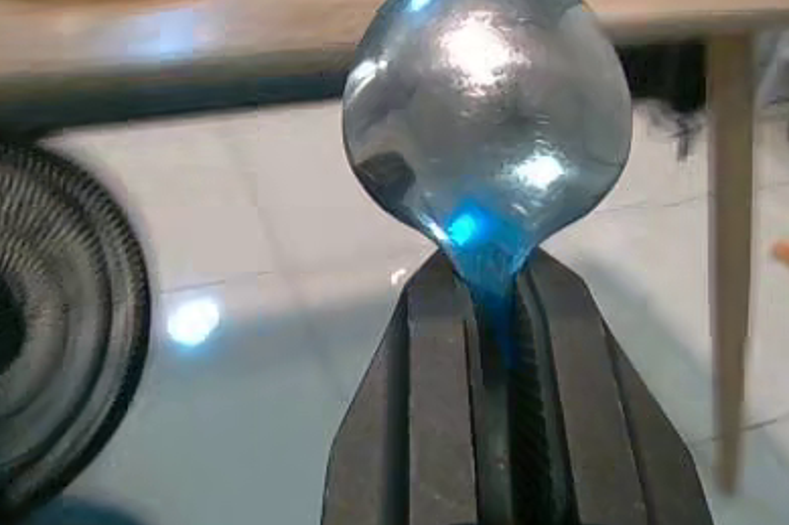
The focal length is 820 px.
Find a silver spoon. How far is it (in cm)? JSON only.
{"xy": [489, 94], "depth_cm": 11.2}
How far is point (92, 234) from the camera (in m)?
0.65
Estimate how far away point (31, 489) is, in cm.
63.4
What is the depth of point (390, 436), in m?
0.07
